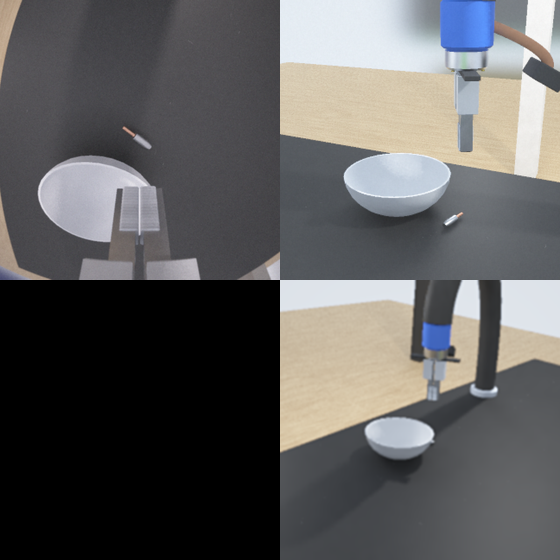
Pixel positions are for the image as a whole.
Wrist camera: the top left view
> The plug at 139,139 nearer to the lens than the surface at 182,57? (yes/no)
No
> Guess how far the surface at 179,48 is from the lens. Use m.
0.18 metres
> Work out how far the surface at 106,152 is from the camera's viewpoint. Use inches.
10 inches
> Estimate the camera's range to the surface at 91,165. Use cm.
25 centimetres
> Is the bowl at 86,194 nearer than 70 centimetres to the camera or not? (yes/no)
Yes
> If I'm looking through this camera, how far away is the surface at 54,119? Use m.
0.22 metres
